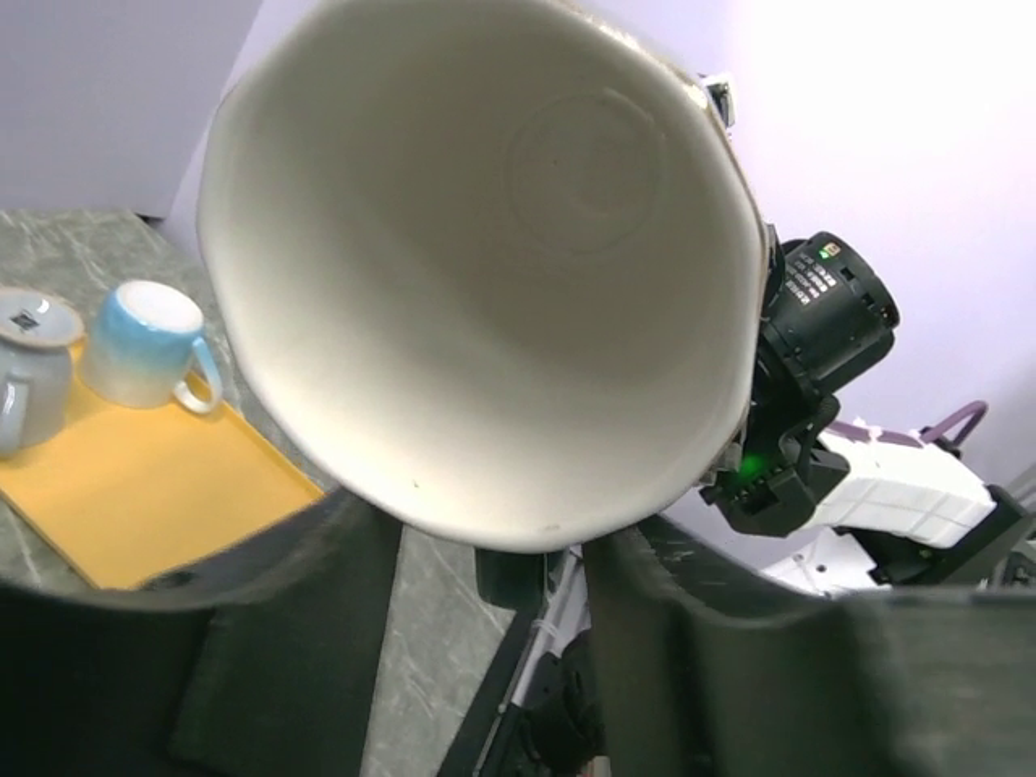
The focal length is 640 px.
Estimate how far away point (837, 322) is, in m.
0.281
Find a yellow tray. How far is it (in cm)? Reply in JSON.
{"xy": [135, 494], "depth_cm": 51.4}
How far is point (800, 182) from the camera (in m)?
0.670
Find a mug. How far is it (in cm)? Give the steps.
Position in the image: (146, 343)
Edges: (149, 407), (159, 283)
Size in the image = √((159 - 149)² + (407 - 283)²) = 124 px
Physical size ≈ 11.5 cm
Distance = focal length × physical size / size in the image = 640 × 11.5 / 124 = 59.4 cm
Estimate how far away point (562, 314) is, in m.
0.112
